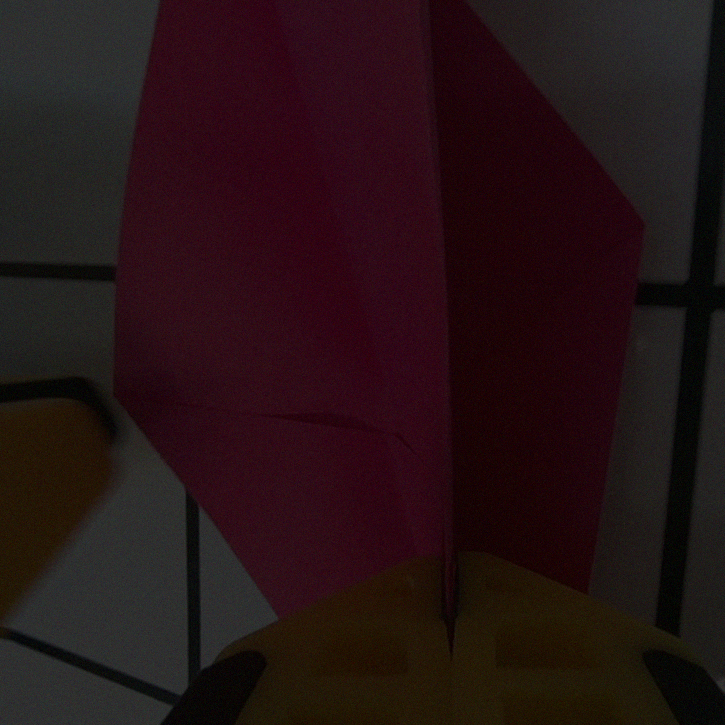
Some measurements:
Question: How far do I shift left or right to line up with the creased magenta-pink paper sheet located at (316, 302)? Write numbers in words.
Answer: twenty-four millimetres to the left

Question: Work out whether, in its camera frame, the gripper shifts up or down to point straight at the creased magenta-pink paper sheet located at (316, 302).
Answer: up

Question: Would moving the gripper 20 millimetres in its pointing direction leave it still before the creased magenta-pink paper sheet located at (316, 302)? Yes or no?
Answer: yes

